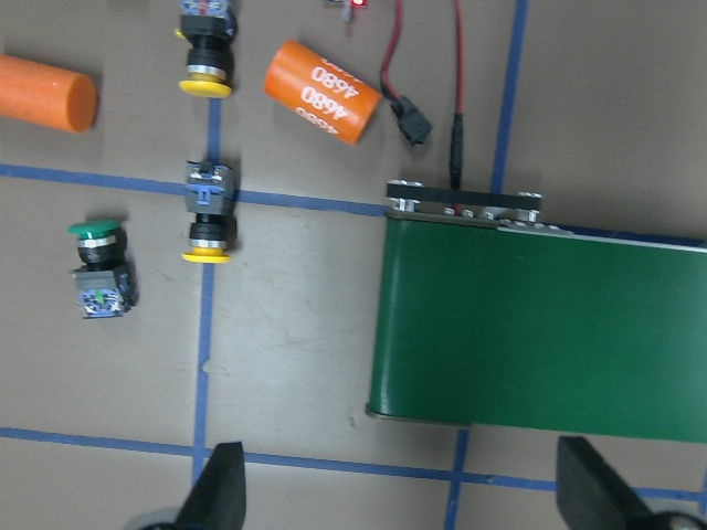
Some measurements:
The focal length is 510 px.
To be level with the plain orange cylinder near (x=40, y=94), the gripper must still advance 0.23 meters.
Seen from the wrist camera, the plain orange cylinder near (x=40, y=94) sits off the gripper axis vertically, at 0.16 meters up.
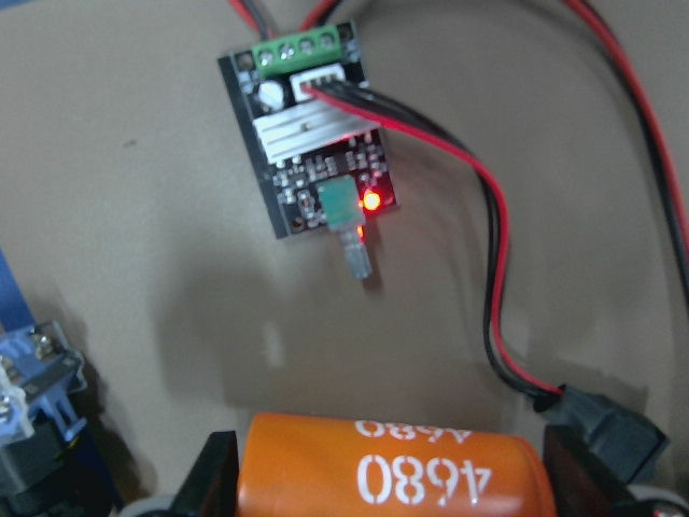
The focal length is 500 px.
Seen from the wrist camera, the red light near (x=371, y=198) sits off the gripper axis vertically, at 0.08 meters up.
